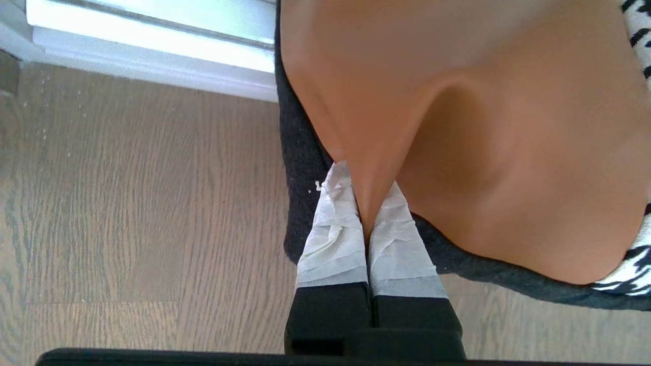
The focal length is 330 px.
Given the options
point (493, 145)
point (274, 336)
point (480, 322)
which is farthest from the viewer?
point (480, 322)

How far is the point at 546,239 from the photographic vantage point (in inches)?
5.93

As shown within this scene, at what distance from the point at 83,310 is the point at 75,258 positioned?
53mm

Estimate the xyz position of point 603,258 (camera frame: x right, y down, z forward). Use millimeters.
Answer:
(132, 33, 156)

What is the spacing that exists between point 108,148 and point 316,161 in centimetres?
27.9

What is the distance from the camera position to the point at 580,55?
0.477 ft

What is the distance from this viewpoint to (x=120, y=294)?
335 millimetres

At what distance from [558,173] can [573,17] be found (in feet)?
0.233

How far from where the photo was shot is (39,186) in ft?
1.018

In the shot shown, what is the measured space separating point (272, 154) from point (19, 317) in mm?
285

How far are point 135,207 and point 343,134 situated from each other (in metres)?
0.293

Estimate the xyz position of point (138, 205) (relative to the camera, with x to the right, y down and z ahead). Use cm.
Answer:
(-19.2, 1.7, 33.8)

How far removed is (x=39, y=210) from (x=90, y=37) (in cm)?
17.0

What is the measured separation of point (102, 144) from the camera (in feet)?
1.070

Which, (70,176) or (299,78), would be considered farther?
(70,176)

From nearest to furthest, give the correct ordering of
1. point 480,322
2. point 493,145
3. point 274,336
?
point 493,145, point 274,336, point 480,322

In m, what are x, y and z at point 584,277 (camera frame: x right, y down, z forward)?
(0.125, 0.043, 0.159)

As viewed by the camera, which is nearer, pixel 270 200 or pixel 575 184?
pixel 575 184

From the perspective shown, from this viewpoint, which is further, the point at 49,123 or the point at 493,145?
the point at 49,123

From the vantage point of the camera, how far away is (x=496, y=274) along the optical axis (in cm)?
15.6

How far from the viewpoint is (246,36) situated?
30.0 cm

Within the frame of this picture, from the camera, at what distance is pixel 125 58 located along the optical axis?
28.1 centimetres

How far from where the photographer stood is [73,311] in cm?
32.2
